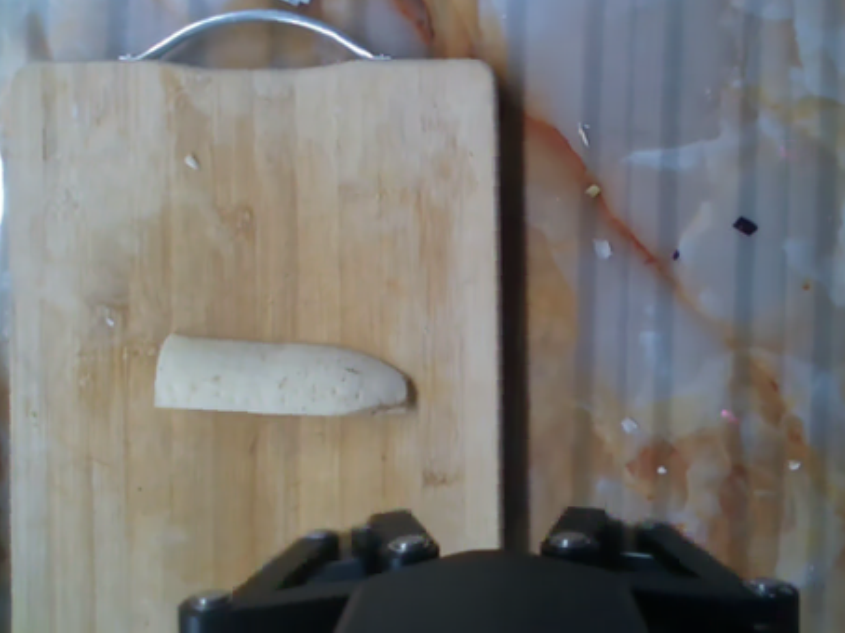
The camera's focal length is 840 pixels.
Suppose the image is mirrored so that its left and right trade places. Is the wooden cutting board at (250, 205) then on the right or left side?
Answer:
right
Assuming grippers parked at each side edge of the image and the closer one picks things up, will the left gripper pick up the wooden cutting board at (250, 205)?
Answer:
yes
